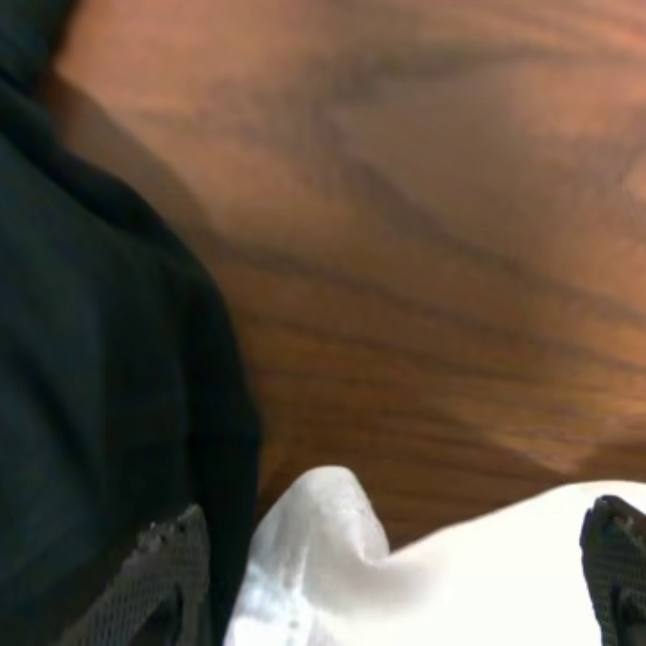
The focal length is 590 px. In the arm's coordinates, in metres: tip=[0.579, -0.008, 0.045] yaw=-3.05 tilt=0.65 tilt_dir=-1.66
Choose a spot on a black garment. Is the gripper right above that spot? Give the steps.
Black garment: at (36, 410)
Where the gripper would land: (365, 497)
Error right in the picture ~ -0.073 m
Error up in the picture ~ 0.020 m
Picture right, in the arm's axes = (cos(yaw), sin(yaw)) = (cos(-3.05), sin(-3.05)) = (-0.996, -0.091)
Picture up, in the arm's axes = (-sin(yaw), cos(yaw)) = (0.091, -0.996)
Move = error right * picture right + error up * picture up = -0.073 * (-0.996, -0.091) + 0.020 * (0.091, -0.996) = (0.075, -0.013) m
New position = tip + move = (0.579, -0.008) + (0.075, -0.013) = (0.654, -0.021) m
Length of the move = sqrt(0.075**2 + (-0.013)**2) = 0.076 m
Lined up (within 0.02 m)? 0.076 >= 0.02, so no
